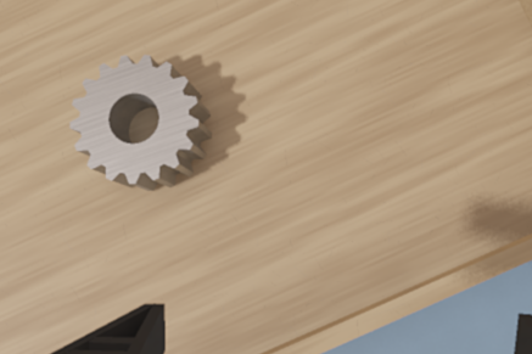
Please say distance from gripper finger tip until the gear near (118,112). Distance is 14.2 cm.
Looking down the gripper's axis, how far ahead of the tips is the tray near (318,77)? 13.3 cm from the fingertips.
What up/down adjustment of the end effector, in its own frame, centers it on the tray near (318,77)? That's 3.8 cm up, gripper frame.
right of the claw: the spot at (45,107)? nope
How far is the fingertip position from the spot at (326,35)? 14.7 cm, roughly.
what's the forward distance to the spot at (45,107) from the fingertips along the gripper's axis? 13.8 cm.
